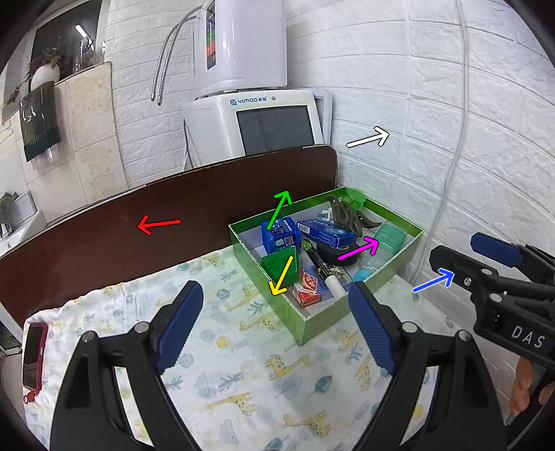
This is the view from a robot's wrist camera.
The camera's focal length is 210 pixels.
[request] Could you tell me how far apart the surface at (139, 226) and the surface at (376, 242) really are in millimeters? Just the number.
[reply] 372
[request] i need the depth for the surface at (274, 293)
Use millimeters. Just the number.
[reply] 252
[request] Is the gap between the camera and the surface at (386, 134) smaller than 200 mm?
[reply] No
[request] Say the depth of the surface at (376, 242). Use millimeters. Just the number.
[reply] 314
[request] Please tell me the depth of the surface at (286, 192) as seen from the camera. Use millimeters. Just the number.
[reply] 395
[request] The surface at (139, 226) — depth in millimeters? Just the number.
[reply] 273
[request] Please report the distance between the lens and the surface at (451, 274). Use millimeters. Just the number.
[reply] 98
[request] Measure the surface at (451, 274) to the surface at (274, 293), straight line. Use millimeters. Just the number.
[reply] 199
